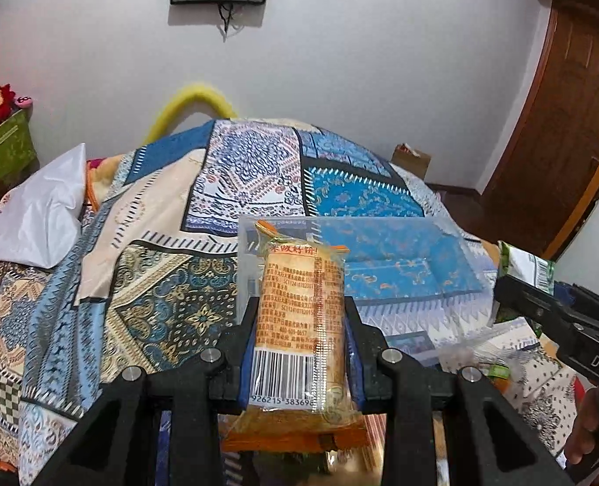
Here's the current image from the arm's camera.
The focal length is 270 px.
(1) Estimate depth: the spot at pixel 475,123. Answer in mm. No need to be exact. Leave out the unit.
Solution: 1418
(2) Tell me the distance from the viewpoint to the orange packet at 300,321. Answer in mm. No need to be exact. Leave out the unit.
Solution: 94
(3) Estimate the distance between the camera and the spot at pixel 359,250. Answer in mm. No need to be exact. Leave out the unit.
Solution: 340
(4) Which is more close to camera, the spot at pixel 241,349 or the spot at pixel 109,244?
Solution: spot at pixel 241,349
(5) How far is the spot at pixel 173,213 from me, looking through this camera in mm? No need to be exact. Leave out the unit.
Solution: 320
